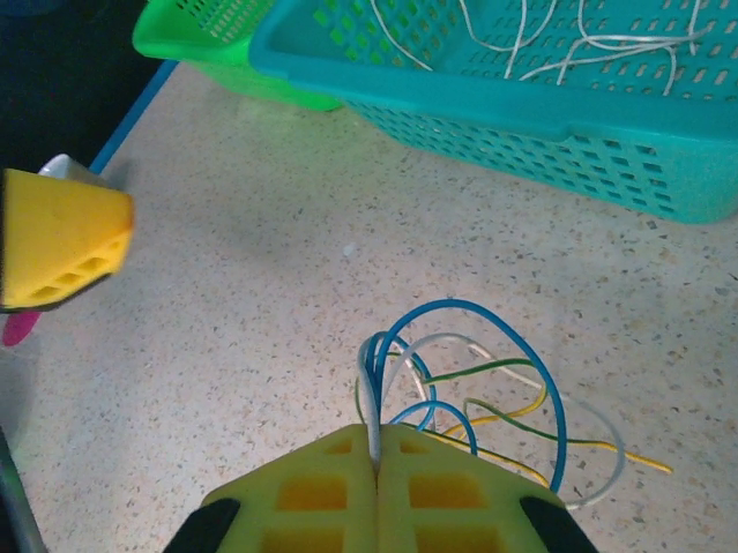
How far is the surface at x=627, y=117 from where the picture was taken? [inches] About 4.4 inches from the camera.
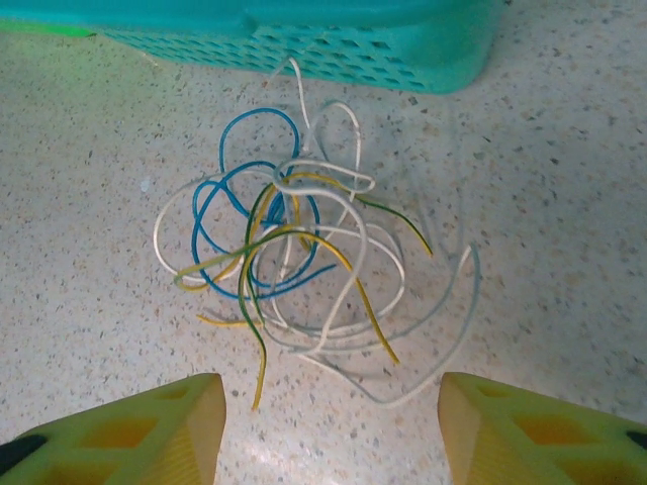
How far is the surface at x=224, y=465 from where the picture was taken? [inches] About 7.4 inches from the camera.
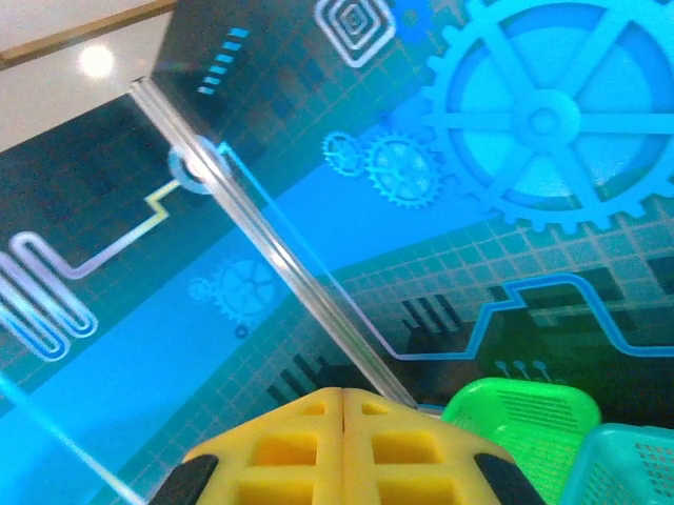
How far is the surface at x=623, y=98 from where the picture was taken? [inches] About 15.0 inches from the camera.
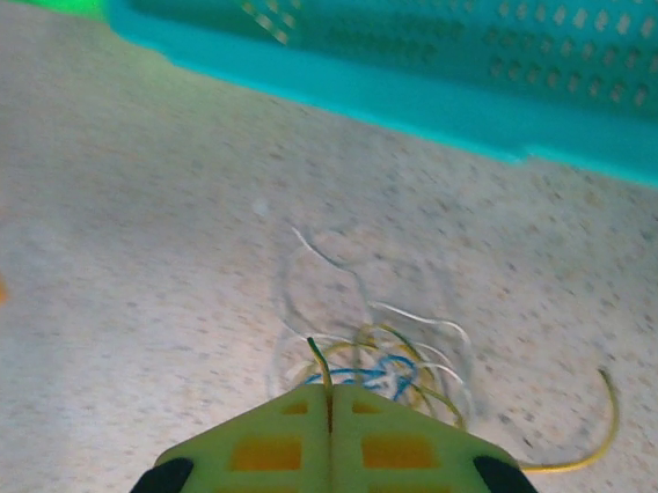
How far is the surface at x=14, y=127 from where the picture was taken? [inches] About 16.5 inches from the camera.
